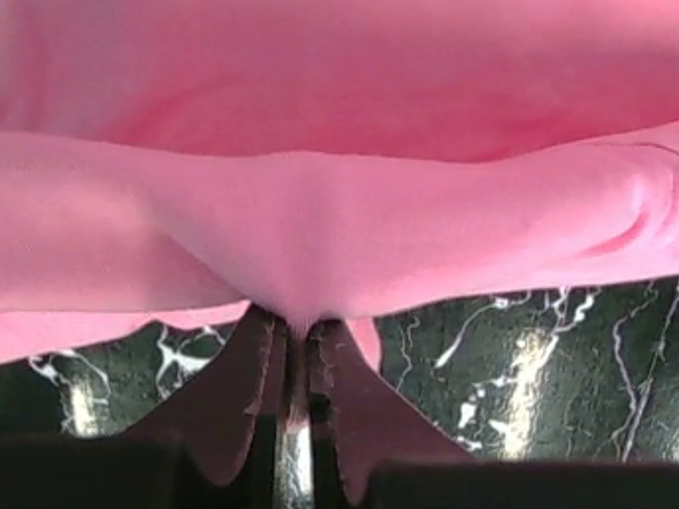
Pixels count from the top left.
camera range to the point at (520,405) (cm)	35.2
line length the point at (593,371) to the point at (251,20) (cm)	21.9
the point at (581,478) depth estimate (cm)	3.4
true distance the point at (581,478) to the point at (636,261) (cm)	28.0
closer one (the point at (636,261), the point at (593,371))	point at (636,261)
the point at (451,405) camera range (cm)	9.1
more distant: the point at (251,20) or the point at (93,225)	point at (251,20)
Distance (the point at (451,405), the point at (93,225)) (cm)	8.1
